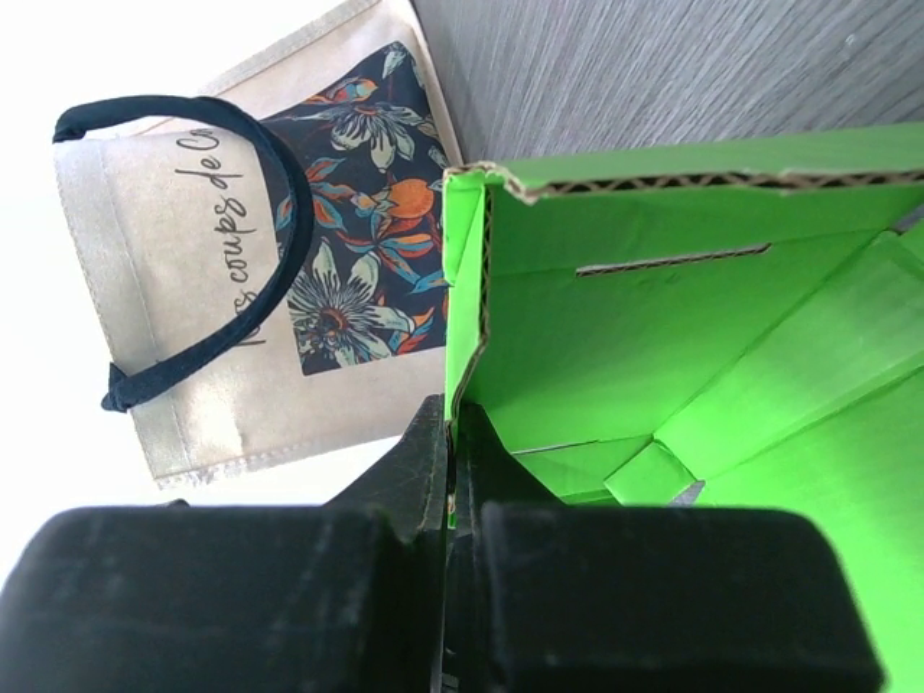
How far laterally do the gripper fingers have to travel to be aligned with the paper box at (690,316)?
It's 0.053 metres to the right.

